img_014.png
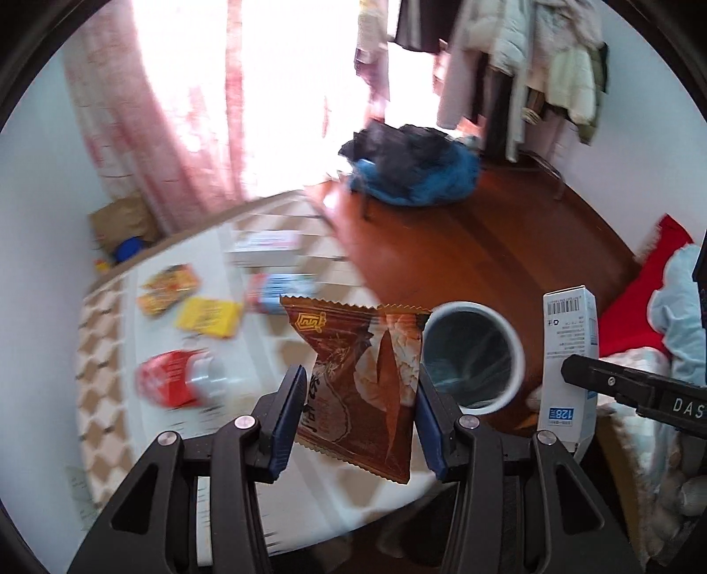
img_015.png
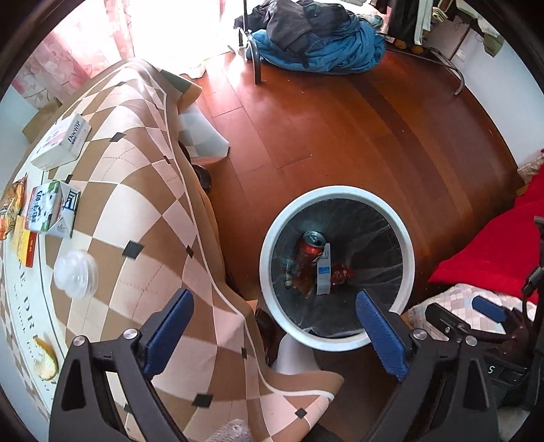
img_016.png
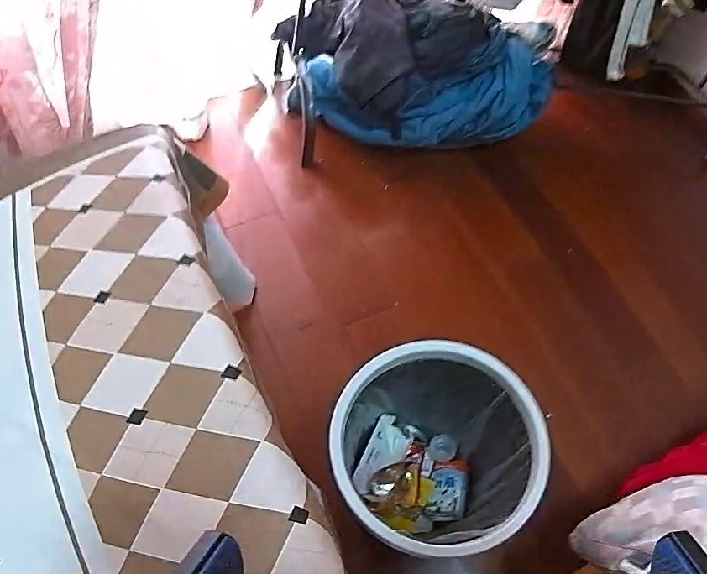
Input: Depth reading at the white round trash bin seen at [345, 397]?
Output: Around 56 centimetres.
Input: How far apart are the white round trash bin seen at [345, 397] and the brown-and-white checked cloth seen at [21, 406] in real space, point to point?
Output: Just about 34 centimetres.
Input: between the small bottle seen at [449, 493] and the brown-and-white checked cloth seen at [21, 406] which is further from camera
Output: My answer is the small bottle.
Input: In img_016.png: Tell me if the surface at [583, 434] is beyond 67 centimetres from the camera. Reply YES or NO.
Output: YES.
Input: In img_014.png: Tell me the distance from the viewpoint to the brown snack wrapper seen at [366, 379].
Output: 9 centimetres.
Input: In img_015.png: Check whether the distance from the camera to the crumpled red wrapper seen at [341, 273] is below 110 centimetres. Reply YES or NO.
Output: YES.
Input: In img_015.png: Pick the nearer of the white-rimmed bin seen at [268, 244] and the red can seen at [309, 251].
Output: The white-rimmed bin is in front.
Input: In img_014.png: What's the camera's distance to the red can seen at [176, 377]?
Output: Estimated at 26 centimetres.
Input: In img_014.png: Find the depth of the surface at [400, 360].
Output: 9 centimetres from the camera.
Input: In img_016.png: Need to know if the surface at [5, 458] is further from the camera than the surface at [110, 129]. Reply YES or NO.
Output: NO.
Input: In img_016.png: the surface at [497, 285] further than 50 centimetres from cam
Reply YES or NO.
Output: YES.
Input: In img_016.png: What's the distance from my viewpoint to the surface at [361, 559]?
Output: It's about 70 centimetres away.
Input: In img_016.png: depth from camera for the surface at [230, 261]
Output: 87 centimetres or so.
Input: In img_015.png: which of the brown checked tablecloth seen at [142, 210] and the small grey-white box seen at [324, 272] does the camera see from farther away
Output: I'd go with the small grey-white box.
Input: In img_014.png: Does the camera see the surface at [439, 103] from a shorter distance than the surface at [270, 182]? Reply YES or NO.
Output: YES.
